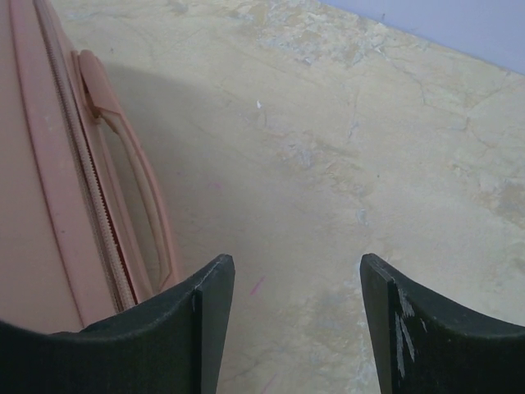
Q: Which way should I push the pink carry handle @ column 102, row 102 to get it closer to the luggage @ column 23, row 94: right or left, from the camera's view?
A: left
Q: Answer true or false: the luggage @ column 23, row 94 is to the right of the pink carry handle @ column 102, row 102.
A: false
